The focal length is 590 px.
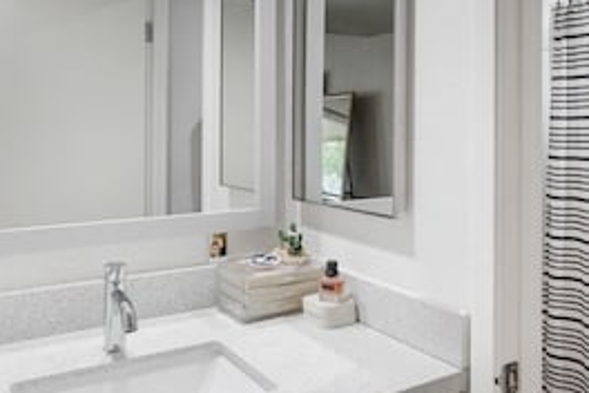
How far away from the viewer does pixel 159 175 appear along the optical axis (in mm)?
1517

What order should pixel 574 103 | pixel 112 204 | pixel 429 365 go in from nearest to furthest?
1. pixel 429 365
2. pixel 112 204
3. pixel 574 103

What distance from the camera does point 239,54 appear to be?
1603 mm

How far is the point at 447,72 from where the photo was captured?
4.00 feet

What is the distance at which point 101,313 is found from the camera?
1.43m

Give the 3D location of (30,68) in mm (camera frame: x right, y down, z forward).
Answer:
(-611, -301, 1336)

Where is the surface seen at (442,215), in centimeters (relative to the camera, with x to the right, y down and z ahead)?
(32, 3, 126)

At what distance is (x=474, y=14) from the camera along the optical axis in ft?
3.73

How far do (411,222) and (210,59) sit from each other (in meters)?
0.70

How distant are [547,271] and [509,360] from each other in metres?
1.22

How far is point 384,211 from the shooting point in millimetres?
1379

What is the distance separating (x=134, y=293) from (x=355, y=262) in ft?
1.81

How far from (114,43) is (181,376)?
804mm

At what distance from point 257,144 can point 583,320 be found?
1.39 meters

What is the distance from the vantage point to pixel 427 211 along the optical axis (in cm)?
130

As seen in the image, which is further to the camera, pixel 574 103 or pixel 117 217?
pixel 574 103

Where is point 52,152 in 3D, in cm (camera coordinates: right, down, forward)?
(-57, -11, 137)

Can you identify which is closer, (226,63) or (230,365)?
(230,365)

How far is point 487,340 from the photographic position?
3.82 ft

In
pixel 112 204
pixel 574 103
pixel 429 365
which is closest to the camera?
pixel 429 365

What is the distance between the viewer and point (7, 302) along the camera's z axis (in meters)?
1.33

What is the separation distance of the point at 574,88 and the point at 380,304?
1.27 metres
